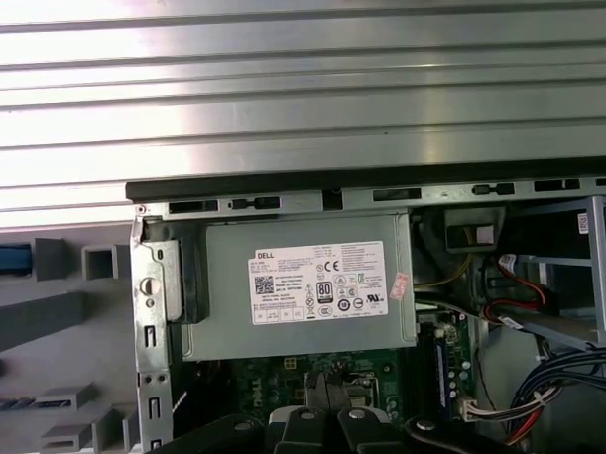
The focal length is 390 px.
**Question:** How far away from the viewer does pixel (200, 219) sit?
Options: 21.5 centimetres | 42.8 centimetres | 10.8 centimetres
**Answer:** 21.5 centimetres

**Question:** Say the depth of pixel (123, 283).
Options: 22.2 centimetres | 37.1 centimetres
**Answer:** 37.1 centimetres

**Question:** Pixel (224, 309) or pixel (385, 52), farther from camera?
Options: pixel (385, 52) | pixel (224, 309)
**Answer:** pixel (385, 52)

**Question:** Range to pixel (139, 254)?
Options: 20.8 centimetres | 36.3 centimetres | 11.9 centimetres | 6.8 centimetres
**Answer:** 20.8 centimetres

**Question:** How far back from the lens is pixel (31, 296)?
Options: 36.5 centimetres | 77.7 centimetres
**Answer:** 36.5 centimetres

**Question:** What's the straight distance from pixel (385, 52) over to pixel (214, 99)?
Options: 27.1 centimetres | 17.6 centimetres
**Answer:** 17.6 centimetres

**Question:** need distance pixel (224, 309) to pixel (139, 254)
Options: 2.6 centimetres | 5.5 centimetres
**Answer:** 5.5 centimetres

